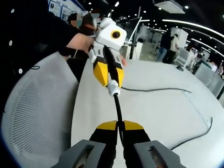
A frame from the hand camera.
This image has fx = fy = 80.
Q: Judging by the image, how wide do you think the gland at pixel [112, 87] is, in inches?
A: approx. 0.8 inches
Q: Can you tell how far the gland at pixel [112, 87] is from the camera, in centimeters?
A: approx. 15.0 centimeters
